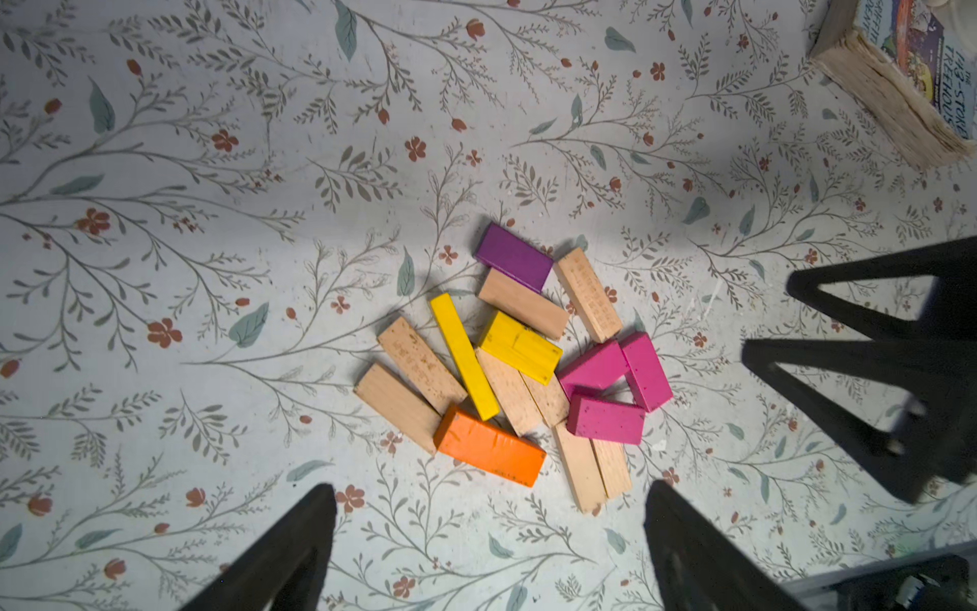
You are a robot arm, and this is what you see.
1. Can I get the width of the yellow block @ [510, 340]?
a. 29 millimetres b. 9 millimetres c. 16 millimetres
a
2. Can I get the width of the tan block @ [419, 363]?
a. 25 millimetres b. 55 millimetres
a
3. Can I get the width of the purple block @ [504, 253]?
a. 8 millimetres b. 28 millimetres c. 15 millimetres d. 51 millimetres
b
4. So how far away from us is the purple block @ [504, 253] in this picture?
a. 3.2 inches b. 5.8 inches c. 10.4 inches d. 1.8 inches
c
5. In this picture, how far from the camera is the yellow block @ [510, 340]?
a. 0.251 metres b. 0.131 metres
a
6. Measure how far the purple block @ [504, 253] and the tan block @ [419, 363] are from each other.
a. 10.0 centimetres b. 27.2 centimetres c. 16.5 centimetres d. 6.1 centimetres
a
